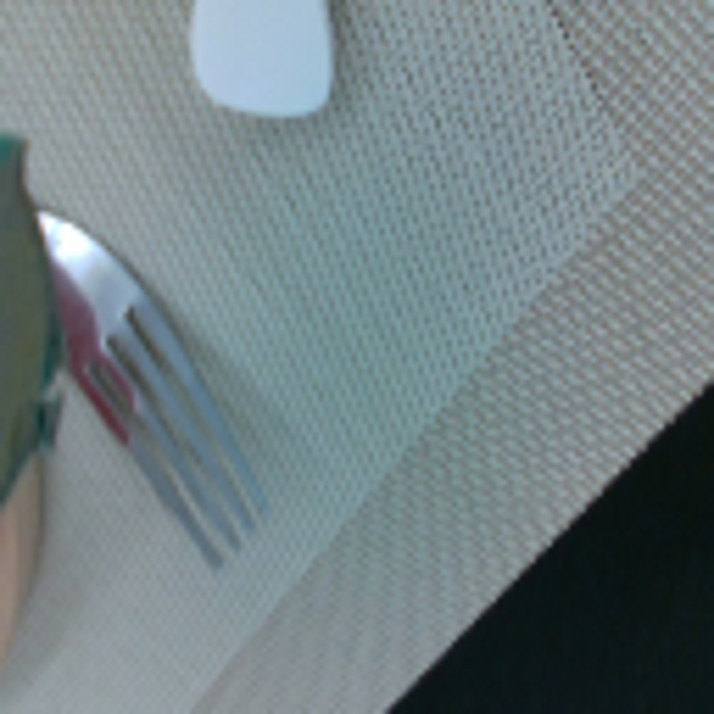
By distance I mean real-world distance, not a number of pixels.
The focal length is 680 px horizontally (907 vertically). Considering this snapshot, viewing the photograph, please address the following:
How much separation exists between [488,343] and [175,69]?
7.8 centimetres

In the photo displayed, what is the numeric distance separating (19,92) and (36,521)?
0.08 m

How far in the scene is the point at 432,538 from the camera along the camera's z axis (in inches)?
6.69

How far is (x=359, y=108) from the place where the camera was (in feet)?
0.44

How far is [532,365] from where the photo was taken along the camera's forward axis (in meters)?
0.15

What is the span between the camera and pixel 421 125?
13.4 centimetres

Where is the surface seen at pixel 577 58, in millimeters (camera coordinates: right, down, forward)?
(42, -43, 130)

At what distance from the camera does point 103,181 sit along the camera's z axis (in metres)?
0.14

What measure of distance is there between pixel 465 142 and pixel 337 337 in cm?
4.2

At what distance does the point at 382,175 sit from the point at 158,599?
10.5cm

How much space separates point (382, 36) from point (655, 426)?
89 millimetres

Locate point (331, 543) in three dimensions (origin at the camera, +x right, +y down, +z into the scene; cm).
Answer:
(-0.6, 3.4, 17.2)

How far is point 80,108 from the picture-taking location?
0.14 m

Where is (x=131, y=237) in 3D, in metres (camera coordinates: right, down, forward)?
(-0.048, -0.020, 0.146)

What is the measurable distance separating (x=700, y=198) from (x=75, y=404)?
140 mm

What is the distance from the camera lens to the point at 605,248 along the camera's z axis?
0.466ft

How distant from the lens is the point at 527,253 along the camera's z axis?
0.14 m

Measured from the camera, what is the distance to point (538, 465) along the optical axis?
161 mm
